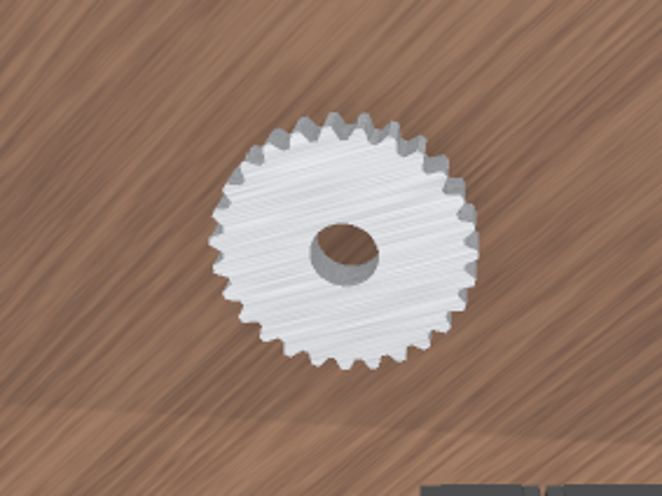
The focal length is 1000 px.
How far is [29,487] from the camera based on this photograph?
0.824ft

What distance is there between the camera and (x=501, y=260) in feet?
0.685

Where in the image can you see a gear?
(359, 193)

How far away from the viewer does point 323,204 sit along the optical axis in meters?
0.199

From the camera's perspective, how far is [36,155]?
0.701 feet

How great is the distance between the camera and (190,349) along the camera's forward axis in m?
0.229

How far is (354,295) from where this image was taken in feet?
0.677
